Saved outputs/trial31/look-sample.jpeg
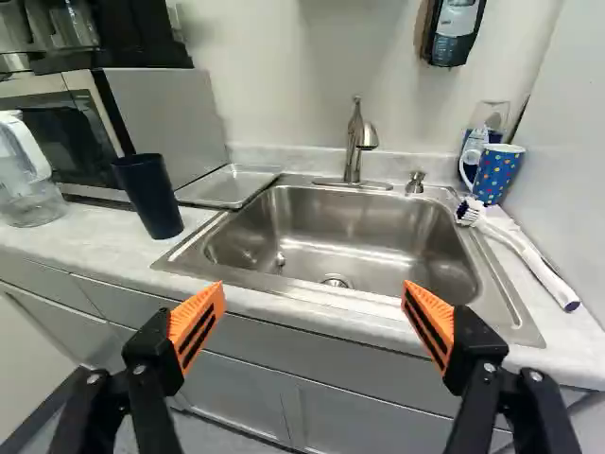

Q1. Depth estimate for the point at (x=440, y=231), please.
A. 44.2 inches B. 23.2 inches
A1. B. 23.2 inches

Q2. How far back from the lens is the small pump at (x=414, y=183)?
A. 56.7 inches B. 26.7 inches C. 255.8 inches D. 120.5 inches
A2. B. 26.7 inches

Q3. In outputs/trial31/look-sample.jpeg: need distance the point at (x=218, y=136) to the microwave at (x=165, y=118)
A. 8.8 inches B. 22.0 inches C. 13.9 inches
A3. A. 8.8 inches

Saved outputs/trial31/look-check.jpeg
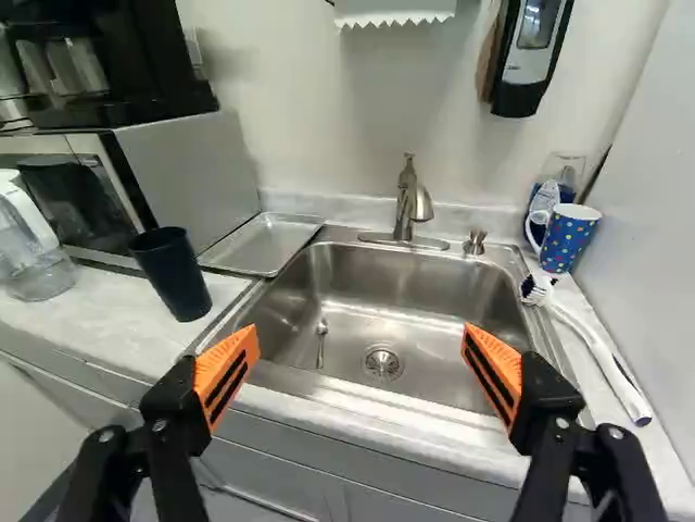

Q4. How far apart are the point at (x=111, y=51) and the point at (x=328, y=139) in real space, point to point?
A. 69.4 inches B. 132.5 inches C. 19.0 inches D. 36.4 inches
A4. C. 19.0 inches

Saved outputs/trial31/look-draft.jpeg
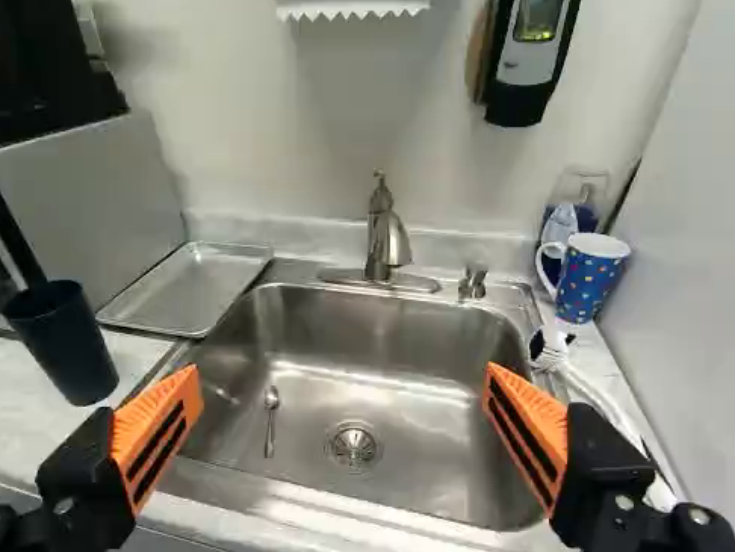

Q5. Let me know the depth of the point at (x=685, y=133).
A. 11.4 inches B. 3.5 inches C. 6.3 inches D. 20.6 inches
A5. D. 20.6 inches

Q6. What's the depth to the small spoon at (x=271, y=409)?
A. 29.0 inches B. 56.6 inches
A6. A. 29.0 inches

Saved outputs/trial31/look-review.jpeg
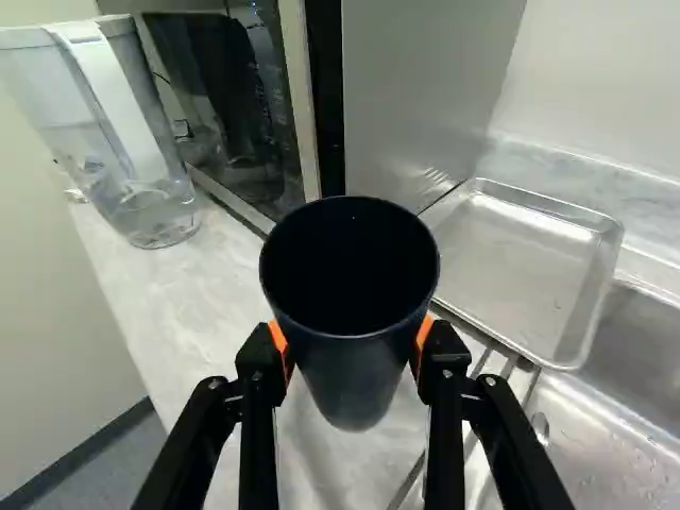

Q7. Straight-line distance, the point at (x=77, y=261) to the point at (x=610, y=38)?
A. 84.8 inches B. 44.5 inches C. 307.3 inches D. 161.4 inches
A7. B. 44.5 inches

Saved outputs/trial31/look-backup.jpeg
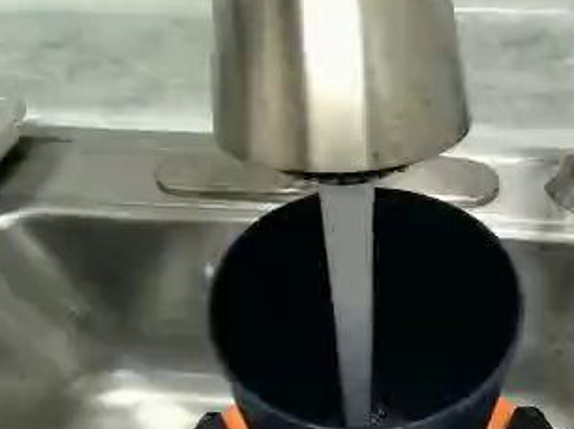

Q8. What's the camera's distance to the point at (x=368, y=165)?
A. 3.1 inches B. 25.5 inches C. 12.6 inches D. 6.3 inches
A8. A. 3.1 inches

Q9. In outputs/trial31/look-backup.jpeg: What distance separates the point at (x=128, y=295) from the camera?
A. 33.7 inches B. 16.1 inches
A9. B. 16.1 inches

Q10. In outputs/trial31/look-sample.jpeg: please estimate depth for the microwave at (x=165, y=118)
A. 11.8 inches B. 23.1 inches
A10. B. 23.1 inches

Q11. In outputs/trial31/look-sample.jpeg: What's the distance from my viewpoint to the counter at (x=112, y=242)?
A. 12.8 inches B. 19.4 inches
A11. B. 19.4 inches

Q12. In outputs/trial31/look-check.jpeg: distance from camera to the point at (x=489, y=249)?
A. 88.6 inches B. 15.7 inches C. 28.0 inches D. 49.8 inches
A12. C. 28.0 inches

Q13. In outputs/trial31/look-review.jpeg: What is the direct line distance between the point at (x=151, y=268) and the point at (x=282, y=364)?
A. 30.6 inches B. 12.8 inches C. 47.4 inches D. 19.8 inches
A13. B. 12.8 inches

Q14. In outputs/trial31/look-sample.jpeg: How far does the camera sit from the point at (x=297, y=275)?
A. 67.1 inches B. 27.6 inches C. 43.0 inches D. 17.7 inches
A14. B. 27.6 inches

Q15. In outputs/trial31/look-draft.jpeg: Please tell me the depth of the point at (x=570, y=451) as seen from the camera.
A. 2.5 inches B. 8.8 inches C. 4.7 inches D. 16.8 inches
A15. C. 4.7 inches

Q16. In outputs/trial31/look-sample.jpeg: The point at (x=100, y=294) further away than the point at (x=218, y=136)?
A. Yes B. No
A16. B. No

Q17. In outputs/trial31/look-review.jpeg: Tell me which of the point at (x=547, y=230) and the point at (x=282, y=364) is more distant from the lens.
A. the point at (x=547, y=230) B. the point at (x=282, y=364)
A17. A. the point at (x=547, y=230)

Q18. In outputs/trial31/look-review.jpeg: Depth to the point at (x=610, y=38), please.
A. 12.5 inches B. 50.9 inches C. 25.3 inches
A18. A. 12.5 inches

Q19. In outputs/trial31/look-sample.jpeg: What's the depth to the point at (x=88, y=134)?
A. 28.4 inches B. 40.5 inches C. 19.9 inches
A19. C. 19.9 inches

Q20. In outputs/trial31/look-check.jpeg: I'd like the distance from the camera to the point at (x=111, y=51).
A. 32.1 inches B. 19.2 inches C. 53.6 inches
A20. B. 19.2 inches

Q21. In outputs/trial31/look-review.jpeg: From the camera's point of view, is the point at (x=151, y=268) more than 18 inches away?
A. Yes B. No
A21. B. No

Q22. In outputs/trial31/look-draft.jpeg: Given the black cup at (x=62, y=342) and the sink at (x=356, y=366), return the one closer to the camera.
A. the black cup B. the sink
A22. A. the black cup

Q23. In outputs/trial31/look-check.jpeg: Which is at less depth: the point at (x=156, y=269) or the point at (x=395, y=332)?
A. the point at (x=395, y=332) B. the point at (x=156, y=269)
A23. B. the point at (x=156, y=269)

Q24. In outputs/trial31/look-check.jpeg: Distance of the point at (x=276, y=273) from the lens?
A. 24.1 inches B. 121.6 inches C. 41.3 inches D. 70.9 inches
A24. A. 24.1 inches

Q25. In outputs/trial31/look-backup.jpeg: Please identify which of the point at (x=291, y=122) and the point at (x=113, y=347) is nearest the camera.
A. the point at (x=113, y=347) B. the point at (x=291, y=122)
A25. B. the point at (x=291, y=122)

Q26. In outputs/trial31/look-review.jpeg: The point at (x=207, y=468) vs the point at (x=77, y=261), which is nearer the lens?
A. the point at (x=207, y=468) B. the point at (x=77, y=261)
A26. A. the point at (x=207, y=468)

